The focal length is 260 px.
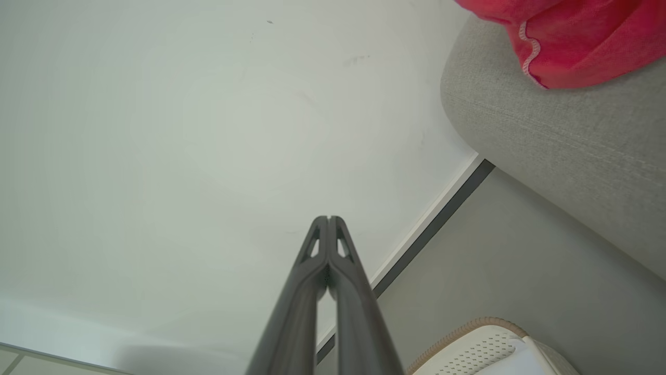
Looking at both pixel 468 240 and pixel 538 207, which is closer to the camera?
pixel 538 207

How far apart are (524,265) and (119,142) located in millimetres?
851

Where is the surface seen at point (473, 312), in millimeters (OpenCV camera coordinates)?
(307, 224, 537)

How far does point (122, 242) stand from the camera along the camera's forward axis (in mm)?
650

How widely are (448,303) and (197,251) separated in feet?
2.142

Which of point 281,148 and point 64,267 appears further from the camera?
point 64,267

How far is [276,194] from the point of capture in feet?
2.016

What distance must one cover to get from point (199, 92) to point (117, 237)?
44.4 centimetres

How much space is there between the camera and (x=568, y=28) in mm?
152

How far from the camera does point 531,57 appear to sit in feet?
0.630

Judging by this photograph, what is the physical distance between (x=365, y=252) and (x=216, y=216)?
1.353ft

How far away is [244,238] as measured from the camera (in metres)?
0.674

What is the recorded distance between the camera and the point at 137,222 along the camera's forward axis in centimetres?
62.1

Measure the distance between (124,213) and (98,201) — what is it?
59 millimetres

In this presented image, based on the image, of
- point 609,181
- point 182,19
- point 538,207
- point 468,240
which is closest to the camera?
point 609,181

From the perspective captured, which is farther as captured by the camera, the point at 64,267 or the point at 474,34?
the point at 64,267

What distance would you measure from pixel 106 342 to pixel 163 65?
0.963 meters

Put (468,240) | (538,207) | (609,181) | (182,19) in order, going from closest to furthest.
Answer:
1. (609,181)
2. (182,19)
3. (538,207)
4. (468,240)

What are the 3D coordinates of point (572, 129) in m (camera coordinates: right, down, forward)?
(0.187, -0.060, 0.187)

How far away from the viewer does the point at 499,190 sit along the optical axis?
59.3 cm

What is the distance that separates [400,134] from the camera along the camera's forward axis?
0.567 m

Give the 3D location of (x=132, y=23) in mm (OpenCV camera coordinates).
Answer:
(-338, -315, 417)

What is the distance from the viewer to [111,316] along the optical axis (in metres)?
0.794
